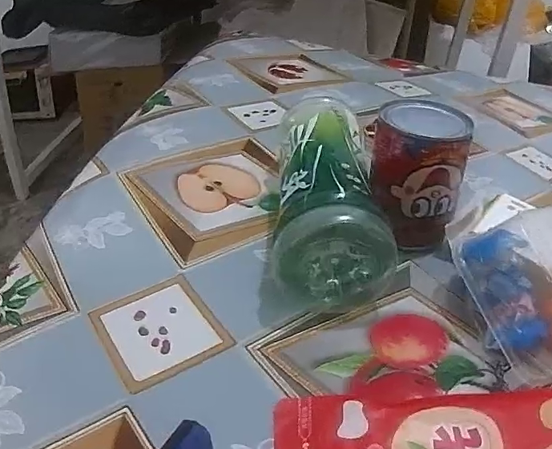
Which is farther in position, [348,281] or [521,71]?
[521,71]

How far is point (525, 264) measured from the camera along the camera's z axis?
0.264m

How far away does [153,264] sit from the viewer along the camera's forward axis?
322mm

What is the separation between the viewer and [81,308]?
289mm

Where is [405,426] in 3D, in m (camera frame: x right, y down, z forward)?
(0.059, 0.096, 0.213)

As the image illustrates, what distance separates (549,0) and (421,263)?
205.1 cm

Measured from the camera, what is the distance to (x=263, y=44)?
28.30 inches

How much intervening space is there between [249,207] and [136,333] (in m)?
0.141

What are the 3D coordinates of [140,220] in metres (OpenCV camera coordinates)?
(-0.102, -0.005, 0.360)

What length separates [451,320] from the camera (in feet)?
0.952

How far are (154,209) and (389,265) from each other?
190mm

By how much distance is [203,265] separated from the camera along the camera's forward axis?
323mm

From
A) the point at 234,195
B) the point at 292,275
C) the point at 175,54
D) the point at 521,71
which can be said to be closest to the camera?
the point at 292,275

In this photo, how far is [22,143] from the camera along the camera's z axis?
4.752 feet

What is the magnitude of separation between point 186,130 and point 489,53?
141.2 centimetres

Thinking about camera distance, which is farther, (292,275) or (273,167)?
(273,167)

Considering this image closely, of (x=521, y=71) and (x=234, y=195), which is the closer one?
(x=234, y=195)

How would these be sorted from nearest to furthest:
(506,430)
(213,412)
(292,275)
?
(506,430) → (213,412) → (292,275)

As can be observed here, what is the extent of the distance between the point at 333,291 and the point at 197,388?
0.096 m

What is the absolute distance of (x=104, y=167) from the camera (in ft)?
1.369

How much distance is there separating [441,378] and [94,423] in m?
0.193

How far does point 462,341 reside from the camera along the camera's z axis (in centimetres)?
27.6

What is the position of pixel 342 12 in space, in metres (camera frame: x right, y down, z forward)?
(0.156, -0.602, 1.299)
